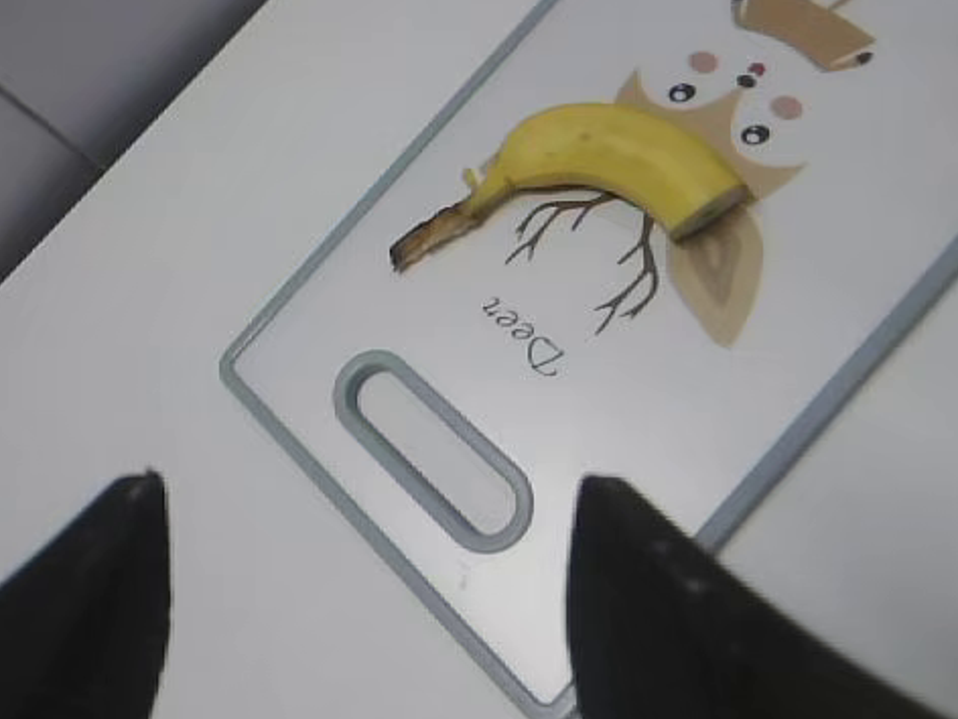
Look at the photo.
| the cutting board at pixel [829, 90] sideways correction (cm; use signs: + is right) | +20.4 |
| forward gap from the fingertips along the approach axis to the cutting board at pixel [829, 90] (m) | 0.335 |
